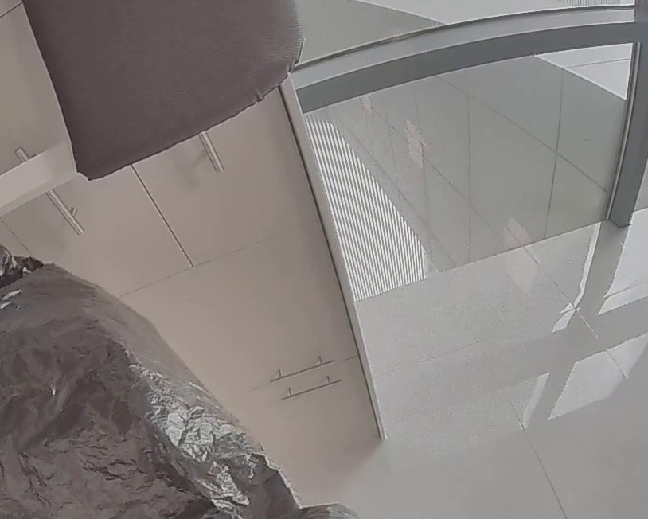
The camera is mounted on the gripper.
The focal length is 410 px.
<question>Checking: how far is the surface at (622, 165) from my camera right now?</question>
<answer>approximately 1.48 metres</answer>
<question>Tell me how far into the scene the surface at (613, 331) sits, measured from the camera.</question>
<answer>approximately 1.27 metres</answer>
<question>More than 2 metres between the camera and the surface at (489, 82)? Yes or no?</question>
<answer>no</answer>
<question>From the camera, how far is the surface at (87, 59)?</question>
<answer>approximately 0.27 metres</answer>
